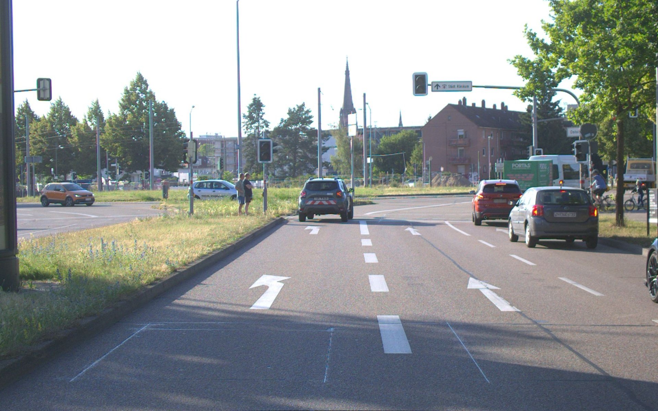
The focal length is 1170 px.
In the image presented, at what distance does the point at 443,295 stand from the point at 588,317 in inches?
108

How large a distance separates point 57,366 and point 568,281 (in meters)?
10.9

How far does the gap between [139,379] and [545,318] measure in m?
6.03

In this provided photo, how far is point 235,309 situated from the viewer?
565 inches

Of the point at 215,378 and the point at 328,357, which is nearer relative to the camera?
the point at 215,378

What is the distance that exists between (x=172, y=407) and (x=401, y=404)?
1601 millimetres

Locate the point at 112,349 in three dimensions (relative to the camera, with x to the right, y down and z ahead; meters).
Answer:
(-1.99, 1.37, 10.86)

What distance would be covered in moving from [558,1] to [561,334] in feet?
80.8

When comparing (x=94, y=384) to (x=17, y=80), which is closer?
(x=94, y=384)

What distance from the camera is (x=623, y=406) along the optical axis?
8.27m

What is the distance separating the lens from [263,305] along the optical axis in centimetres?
1479

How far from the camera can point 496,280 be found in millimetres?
18648

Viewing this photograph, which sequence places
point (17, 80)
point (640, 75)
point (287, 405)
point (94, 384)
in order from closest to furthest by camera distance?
1. point (287, 405)
2. point (94, 384)
3. point (17, 80)
4. point (640, 75)

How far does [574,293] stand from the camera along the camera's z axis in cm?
1671

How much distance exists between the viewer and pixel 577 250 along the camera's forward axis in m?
26.8

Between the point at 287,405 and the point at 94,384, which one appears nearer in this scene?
the point at 287,405

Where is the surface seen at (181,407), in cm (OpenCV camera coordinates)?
(-101, 143, 819)

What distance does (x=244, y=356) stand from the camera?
1060cm

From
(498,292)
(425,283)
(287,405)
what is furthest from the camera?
(425,283)

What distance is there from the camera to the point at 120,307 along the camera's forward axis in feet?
42.7

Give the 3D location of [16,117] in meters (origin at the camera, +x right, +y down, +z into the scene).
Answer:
(-3.89, -1.04, 14.72)

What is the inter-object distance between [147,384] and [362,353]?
228cm

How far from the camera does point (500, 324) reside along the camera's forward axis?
12942mm
